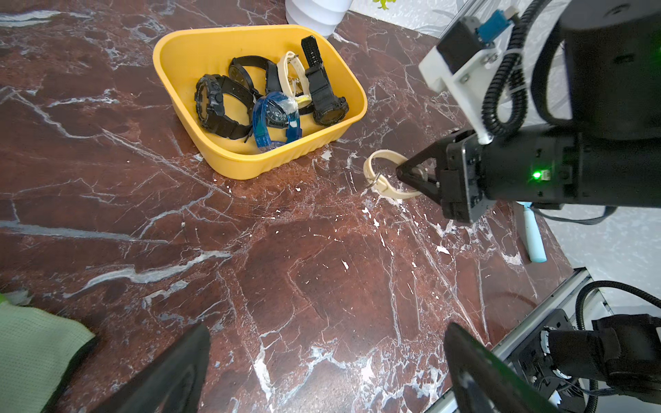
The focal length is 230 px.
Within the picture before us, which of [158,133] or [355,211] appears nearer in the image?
[158,133]

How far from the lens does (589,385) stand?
0.40 metres

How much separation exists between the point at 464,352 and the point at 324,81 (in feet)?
1.05

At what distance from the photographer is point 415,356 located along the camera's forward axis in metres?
0.29

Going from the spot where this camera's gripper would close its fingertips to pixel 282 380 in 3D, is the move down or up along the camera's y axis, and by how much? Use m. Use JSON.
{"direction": "down", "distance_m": 0.111}

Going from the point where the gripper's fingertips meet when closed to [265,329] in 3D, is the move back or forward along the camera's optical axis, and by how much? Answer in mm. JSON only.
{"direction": "forward", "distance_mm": 142}

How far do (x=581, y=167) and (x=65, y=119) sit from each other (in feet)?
1.43

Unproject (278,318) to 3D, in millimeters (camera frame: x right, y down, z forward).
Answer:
(-54, 113, 246)

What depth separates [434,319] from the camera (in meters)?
0.33

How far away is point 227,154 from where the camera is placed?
8.65 inches

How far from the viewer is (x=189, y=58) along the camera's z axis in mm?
268

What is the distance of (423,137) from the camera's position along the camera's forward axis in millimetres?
488

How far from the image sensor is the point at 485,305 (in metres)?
0.38

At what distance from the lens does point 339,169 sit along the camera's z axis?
0.36m

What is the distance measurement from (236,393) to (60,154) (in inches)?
10.52

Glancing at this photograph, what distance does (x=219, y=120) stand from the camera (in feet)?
0.85

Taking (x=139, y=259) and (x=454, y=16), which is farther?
(x=454, y=16)

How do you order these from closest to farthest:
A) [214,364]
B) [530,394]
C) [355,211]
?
1. [530,394]
2. [214,364]
3. [355,211]

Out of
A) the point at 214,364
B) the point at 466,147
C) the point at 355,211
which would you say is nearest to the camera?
the point at 466,147

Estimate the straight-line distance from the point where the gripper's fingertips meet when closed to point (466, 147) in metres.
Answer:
0.17

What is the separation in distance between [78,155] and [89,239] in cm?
8.2

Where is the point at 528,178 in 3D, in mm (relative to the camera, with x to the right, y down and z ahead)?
(145, -18, 168)

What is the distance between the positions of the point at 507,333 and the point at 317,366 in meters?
0.33

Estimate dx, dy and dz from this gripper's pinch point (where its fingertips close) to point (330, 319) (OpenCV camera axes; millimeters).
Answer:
(2, 74, 173)

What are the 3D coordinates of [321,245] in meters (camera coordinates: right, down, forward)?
(-0.010, 0.049, 0.298)

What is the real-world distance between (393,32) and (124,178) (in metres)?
0.67

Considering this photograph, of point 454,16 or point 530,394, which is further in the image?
point 454,16
